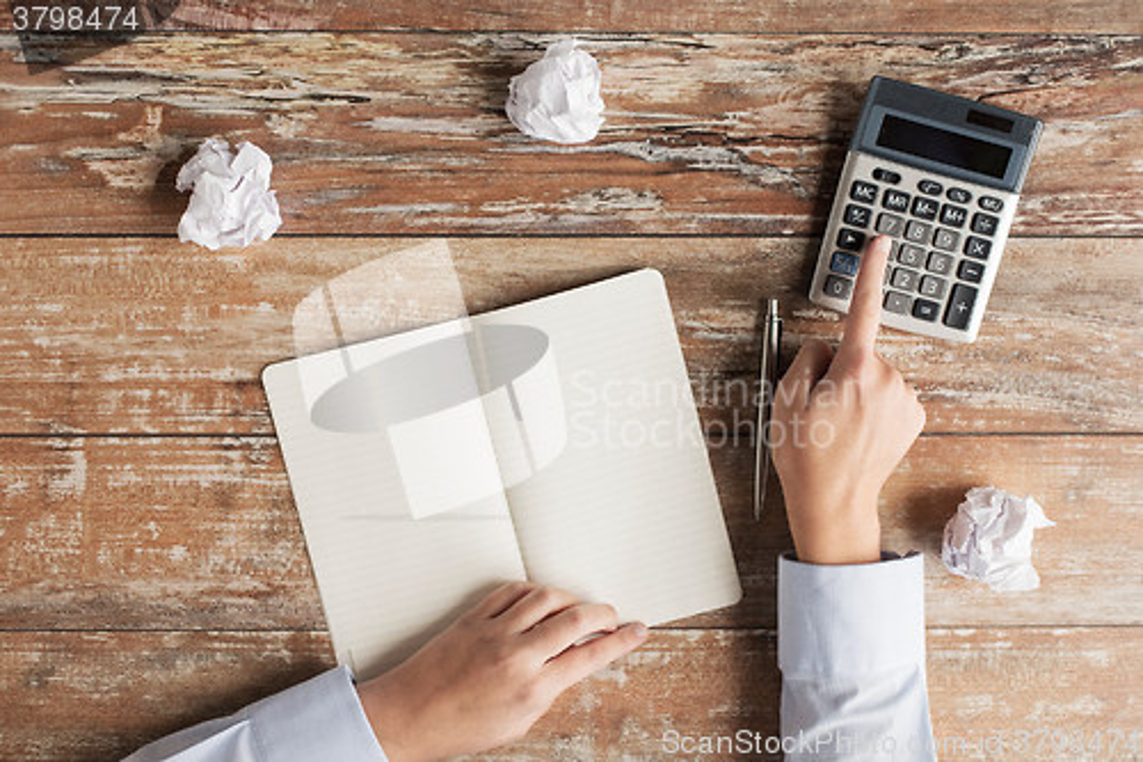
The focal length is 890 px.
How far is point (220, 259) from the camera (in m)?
0.561
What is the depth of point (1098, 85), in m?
0.548
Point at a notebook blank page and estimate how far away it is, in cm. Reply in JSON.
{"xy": [625, 458], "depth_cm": 56.0}
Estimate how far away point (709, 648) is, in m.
0.572
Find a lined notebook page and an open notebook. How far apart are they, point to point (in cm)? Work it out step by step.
Lined notebook page: pixel (382, 527), depth ≈ 56.3 cm
Open notebook: pixel (501, 467), depth ≈ 55.9 cm
Gap across the image ≈ 8.5 cm
Depth gap = 56.3 - 55.9 = 0.4 cm
Straight-line distance = √(gap across the image² + depth gap²) = √(8.5² + 0.4²) = 8.5 cm
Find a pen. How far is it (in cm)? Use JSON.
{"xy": [766, 401], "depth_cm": 55.7}
